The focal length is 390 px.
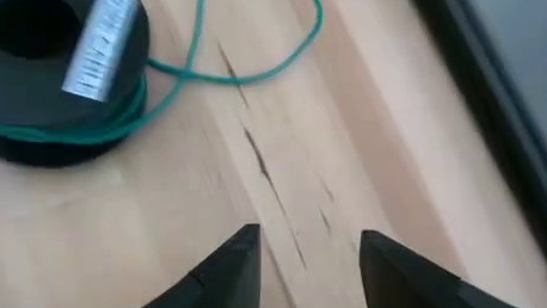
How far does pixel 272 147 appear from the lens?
6.68 inches

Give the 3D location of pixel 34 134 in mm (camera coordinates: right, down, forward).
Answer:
(-70, -6, 112)

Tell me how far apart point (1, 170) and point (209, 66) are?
0.089 meters

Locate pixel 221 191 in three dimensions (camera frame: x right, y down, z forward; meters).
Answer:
(-0.021, 0.015, 0.156)

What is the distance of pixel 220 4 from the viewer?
0.609 ft

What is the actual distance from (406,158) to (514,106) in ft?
0.221

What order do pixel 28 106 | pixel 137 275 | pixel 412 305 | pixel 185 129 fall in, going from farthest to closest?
pixel 185 129, pixel 137 275, pixel 28 106, pixel 412 305

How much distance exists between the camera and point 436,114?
206mm

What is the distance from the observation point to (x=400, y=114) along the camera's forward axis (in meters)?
0.198

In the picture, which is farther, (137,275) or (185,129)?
(185,129)

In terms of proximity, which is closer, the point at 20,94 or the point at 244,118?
the point at 20,94

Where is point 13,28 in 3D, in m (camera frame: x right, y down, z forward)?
(-0.079, -0.038, 0.119)

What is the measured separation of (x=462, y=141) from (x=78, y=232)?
0.188 meters

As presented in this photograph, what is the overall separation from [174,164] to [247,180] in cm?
3.0

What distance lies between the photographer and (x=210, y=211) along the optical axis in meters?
0.152

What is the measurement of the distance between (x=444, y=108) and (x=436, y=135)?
0.75 inches

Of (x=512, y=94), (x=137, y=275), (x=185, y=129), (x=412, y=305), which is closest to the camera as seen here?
(x=412, y=305)

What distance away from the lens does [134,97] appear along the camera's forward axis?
12.8 centimetres

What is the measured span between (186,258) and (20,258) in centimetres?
5.5

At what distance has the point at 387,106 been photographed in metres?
0.197

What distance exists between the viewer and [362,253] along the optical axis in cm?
10.1

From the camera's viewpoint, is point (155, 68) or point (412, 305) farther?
point (155, 68)

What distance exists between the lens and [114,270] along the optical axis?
13.4 centimetres
